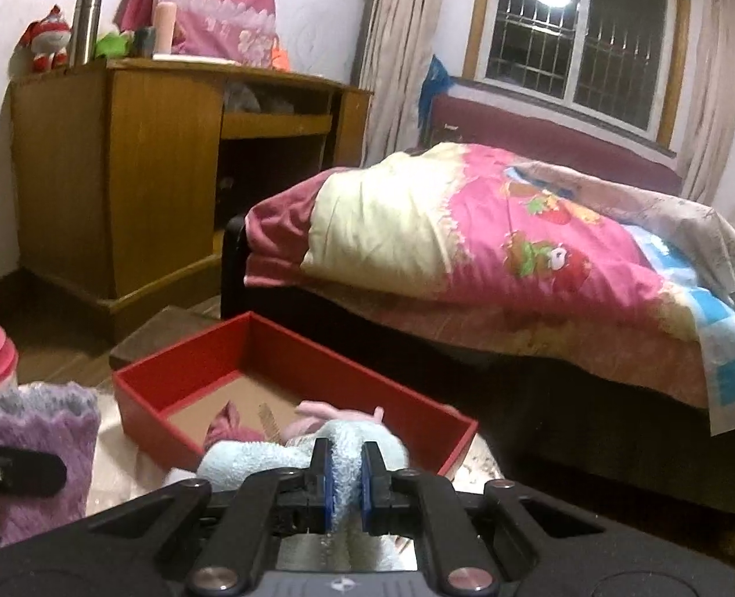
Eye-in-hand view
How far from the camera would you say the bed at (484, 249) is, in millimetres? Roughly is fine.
The camera is separated from the bed at (484, 249) by 492 mm.
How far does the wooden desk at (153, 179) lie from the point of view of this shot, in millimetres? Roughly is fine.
The wooden desk at (153, 179) has a depth from the camera of 823 mm.
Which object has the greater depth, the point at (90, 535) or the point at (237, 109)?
As for the point at (90, 535) and the point at (237, 109), the farther away is the point at (237, 109).
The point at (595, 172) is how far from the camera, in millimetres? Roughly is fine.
The point at (595, 172) appears at a camera distance of 2380 mm.
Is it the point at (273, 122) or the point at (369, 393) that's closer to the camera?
Between the point at (273, 122) and the point at (369, 393), the one closer to the camera is the point at (369, 393).
